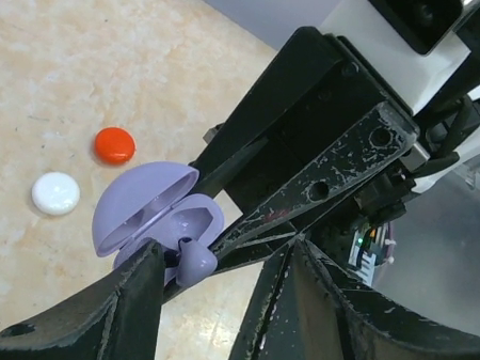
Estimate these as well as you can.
Prompt: What's the lateral misalignment of the lilac charging case @ (144, 206) relative to the jaws? I need it in inches.
Response: Left by 1.2 in

Prompt: The lilac charging case @ (144, 206) — how far ahead of the fingertips along the approach axis? I need it in inches.
Response: Approx. 0.3 in

